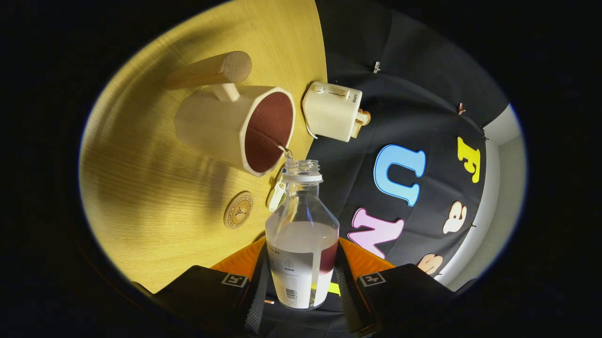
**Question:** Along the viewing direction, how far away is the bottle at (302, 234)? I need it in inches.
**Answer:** I'd estimate 3.8in.

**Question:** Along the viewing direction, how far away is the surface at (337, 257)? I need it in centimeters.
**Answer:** 10.7cm.

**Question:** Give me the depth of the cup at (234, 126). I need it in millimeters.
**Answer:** Its depth is about 73mm.

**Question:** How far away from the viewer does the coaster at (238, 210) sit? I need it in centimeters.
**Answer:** Around 25.5cm.

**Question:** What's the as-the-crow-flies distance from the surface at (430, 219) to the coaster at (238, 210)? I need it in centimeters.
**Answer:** About 93.4cm apart.

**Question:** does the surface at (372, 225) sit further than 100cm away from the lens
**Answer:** no

